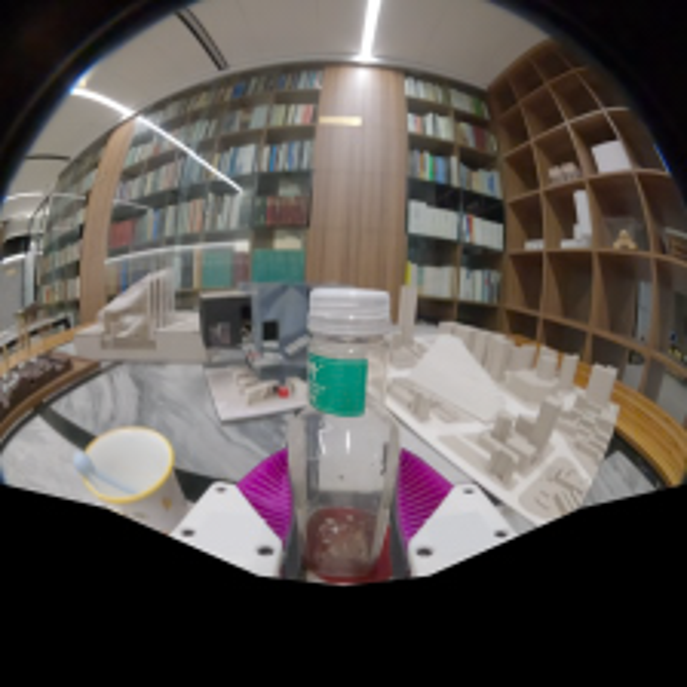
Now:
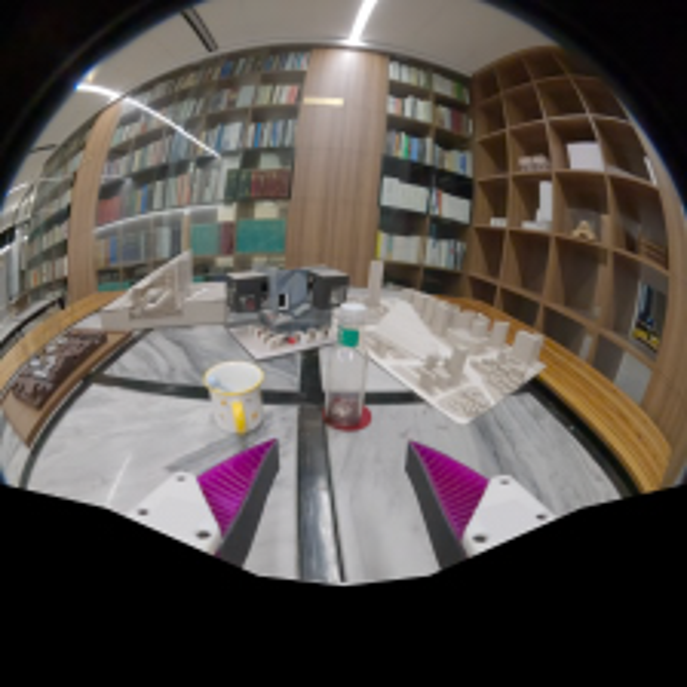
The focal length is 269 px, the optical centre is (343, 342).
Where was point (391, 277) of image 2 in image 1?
[423, 314]
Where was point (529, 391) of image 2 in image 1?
[617, 449]
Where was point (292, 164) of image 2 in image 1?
[311, 189]
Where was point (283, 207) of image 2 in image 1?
[303, 236]
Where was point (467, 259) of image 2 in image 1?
[503, 290]
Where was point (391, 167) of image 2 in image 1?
[416, 190]
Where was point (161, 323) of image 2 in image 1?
[132, 356]
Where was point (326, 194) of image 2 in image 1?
[348, 221]
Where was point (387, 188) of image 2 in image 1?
[415, 213]
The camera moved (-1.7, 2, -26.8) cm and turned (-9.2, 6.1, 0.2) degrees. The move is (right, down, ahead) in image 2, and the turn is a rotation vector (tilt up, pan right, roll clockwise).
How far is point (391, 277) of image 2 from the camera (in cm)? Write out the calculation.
In image 1: (423, 314)
Lens distortion: small
Without the rotation = (423, 314) rotated by (9.2, -6.1, -0.2) degrees = (394, 270)
Parallax in y = 270 - 277 = -7 px, too small to triangulate
Depth ~ 260.9 cm
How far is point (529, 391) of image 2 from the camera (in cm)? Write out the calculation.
In image 1: (617, 449)
Lens distortion: too large to triangulate
Depth ~ 59.2 cm
